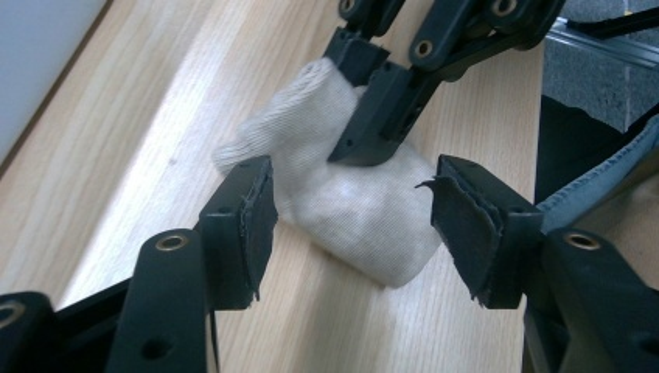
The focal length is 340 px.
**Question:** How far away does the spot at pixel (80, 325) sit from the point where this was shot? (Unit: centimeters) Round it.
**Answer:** 6cm

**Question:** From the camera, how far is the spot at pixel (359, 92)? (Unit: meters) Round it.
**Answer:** 0.12m

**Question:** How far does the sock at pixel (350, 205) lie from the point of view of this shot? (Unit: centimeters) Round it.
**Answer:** 12cm

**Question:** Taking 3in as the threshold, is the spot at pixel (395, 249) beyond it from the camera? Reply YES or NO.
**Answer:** YES

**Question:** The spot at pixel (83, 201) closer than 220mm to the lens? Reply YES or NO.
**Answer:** YES

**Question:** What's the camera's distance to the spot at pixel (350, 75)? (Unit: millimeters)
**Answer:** 118mm

